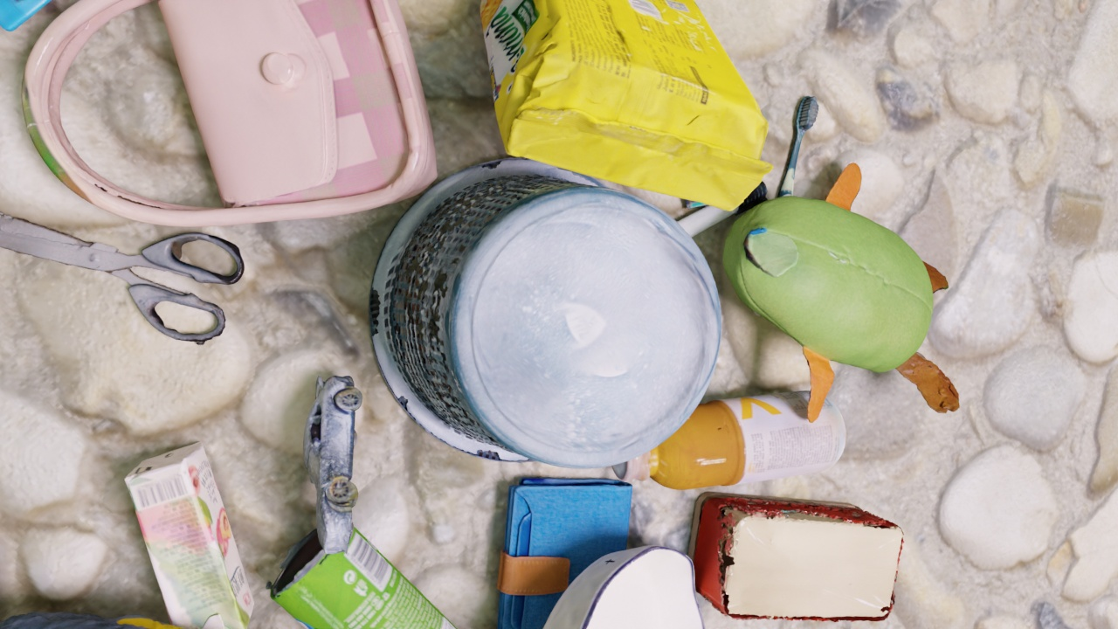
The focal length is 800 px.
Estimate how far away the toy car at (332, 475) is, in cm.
51.9
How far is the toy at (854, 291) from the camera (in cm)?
64.4
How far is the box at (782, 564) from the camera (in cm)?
65.6
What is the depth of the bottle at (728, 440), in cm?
63.5
